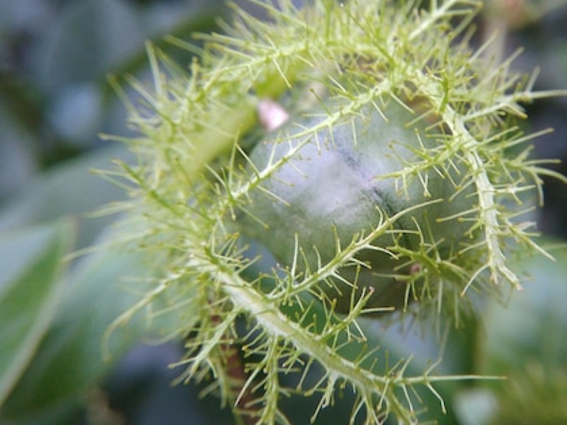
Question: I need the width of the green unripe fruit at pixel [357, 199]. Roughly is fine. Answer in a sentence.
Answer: It's about 2 cm across.

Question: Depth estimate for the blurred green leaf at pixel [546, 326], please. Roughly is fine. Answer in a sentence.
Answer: It's about 14 cm away.

